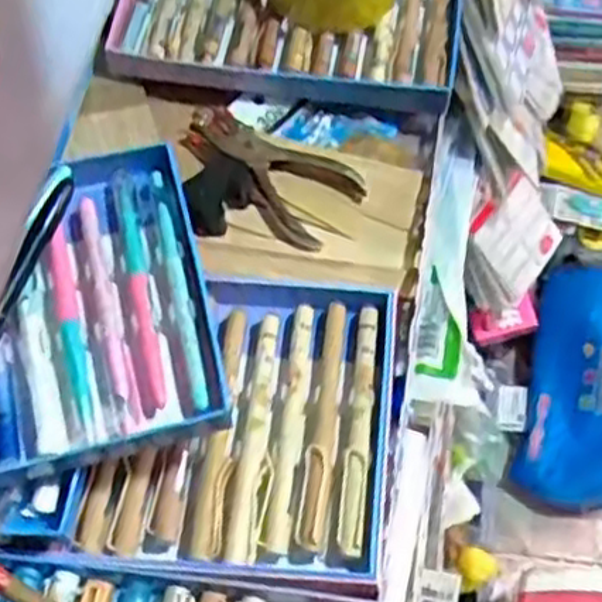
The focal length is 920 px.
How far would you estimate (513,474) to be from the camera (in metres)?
1.270

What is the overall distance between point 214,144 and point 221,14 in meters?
0.101

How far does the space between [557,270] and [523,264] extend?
335mm

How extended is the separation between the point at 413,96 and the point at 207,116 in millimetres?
139

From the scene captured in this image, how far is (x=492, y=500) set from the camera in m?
1.231

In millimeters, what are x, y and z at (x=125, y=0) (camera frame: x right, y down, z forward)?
(-121, -207, 637)

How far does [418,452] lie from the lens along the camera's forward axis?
74.6cm

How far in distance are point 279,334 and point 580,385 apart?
0.856 metres

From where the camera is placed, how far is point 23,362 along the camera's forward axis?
46.0cm

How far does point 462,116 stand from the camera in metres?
0.821

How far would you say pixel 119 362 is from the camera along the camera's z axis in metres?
0.461

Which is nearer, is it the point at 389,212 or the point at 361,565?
the point at 361,565

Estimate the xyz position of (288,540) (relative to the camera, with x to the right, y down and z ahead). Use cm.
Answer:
(-0.6, 12.0, 46.4)

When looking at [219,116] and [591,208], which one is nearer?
[219,116]

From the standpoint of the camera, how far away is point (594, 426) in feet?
4.062

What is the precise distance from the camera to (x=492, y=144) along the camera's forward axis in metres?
0.865

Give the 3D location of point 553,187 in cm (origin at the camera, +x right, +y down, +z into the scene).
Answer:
(36.6, -16.5, 132.8)

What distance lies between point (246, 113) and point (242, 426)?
0.795 ft

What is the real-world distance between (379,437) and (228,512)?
89 millimetres

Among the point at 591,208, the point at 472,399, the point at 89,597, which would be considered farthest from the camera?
the point at 591,208

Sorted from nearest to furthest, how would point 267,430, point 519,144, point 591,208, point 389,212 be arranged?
point 267,430 → point 389,212 → point 519,144 → point 591,208

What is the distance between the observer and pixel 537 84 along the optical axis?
34.55 inches
